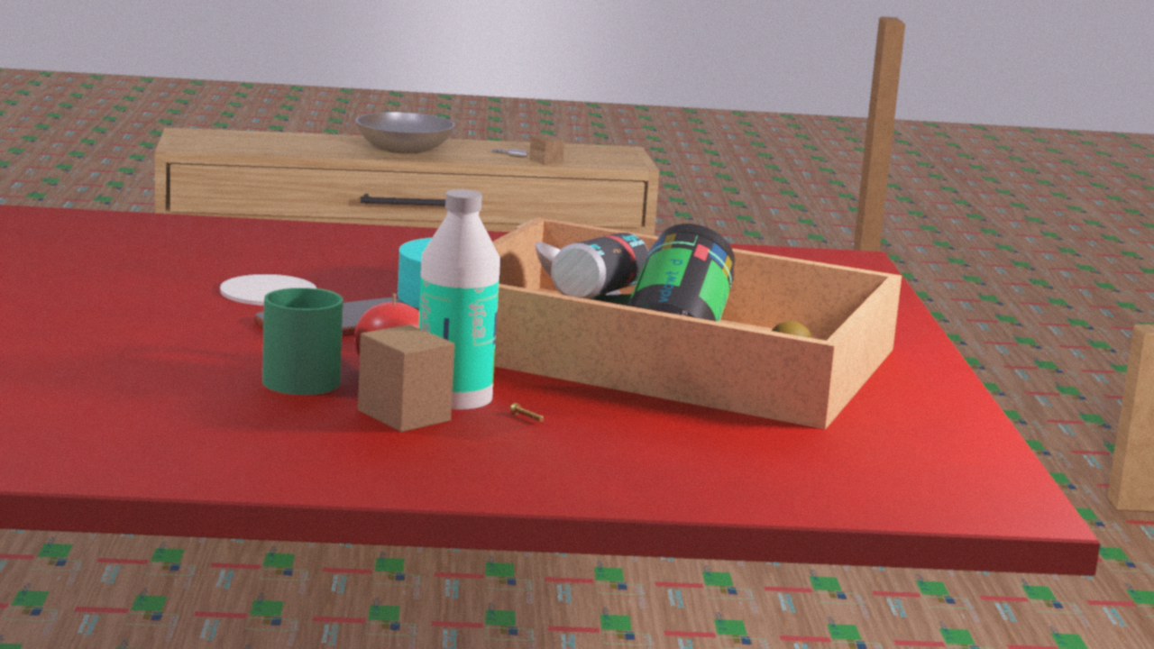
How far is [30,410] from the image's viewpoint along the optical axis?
5.221 feet

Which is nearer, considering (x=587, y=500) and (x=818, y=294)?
(x=587, y=500)

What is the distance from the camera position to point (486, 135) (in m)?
5.73

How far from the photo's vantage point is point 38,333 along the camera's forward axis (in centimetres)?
178.1

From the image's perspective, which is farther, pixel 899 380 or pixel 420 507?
pixel 899 380

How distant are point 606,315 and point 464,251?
0.533 feet

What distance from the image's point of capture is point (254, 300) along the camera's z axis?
1911 millimetres

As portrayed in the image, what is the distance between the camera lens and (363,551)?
9.333 ft

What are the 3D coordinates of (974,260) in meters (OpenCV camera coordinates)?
(0.955, -0.153, 4.700)

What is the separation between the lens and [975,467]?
161.0cm

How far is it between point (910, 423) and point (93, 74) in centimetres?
497.2

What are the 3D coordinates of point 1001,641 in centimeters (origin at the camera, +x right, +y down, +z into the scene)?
(58.5, 43.7, 269.7)

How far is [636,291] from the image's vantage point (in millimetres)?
1765

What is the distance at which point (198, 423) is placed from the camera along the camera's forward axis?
1589 millimetres

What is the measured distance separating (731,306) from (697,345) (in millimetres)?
256

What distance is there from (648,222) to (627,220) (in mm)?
38

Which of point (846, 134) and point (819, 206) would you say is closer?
point (819, 206)
